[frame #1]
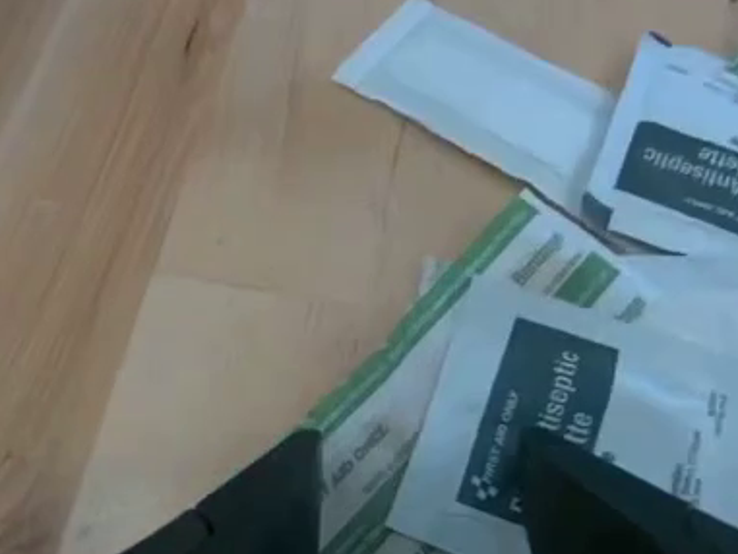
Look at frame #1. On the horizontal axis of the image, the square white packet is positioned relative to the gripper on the right.
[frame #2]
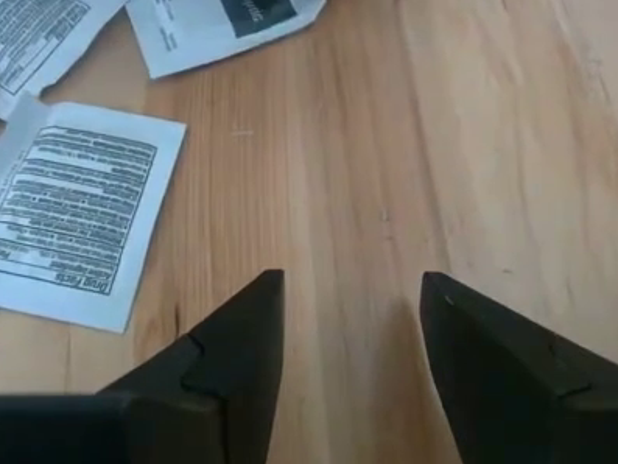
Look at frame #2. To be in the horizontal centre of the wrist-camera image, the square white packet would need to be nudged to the right.
